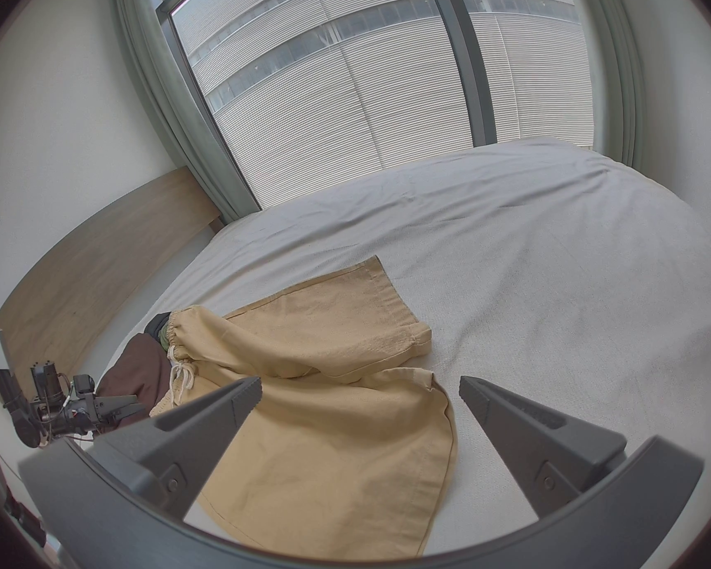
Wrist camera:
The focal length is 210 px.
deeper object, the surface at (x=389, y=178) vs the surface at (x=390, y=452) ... The surface at (x=389, y=178).
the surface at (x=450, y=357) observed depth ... 219 mm.
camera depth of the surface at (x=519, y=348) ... 190 mm.
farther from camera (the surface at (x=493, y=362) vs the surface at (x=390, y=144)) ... The surface at (x=390, y=144).
